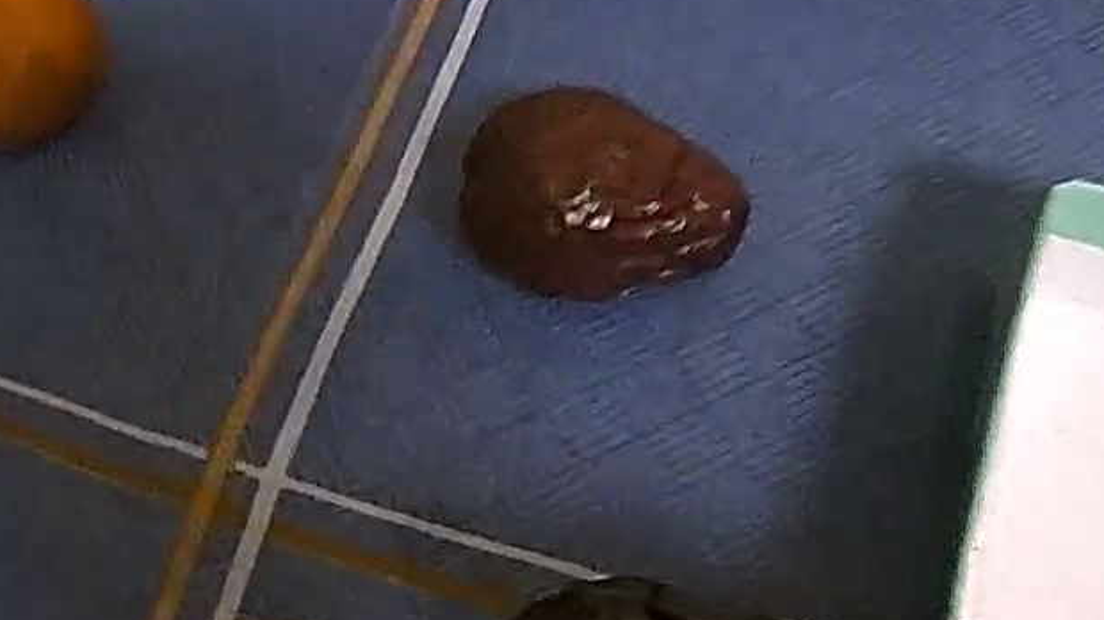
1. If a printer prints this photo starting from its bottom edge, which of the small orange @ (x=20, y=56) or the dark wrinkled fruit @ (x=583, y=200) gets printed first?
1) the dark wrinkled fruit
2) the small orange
1)
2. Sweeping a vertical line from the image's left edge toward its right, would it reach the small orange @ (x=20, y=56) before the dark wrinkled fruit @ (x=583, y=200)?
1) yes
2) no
1)
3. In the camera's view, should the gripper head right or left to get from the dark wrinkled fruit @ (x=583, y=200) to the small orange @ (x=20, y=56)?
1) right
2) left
2)
